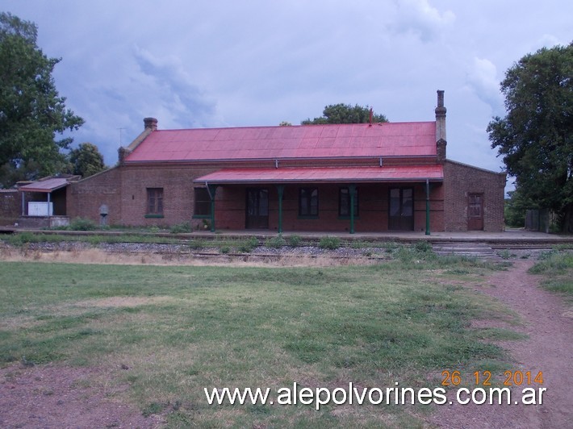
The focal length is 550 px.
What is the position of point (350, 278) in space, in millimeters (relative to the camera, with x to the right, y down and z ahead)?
(1432, 1432, 12227)

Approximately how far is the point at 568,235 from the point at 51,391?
968 inches

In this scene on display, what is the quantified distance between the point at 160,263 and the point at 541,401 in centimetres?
1385

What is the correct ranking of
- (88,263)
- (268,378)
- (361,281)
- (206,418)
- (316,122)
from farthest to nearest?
(316,122), (88,263), (361,281), (268,378), (206,418)

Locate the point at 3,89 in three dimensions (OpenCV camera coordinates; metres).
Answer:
(-5.39, -2.38, 10.44)

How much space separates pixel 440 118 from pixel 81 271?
21.1 meters

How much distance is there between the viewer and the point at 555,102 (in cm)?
2534

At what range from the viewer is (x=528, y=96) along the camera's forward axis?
85.3 feet

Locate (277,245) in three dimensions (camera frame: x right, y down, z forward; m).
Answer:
(-0.34, 1.15, 20.19)

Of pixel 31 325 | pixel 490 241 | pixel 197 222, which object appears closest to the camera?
pixel 31 325

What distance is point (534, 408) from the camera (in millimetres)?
4629

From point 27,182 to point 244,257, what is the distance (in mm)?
24334

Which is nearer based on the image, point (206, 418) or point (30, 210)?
point (206, 418)

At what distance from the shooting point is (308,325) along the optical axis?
7059 millimetres

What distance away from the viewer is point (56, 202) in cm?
3391

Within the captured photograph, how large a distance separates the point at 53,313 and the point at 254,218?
72.8 ft

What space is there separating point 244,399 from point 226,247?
1532 cm

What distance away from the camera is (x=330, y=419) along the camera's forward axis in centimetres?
431

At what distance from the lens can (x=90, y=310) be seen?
26.2ft

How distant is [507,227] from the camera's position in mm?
39281

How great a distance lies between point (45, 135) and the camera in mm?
12438

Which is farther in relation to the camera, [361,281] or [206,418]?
[361,281]

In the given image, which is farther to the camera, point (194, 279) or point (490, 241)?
point (490, 241)
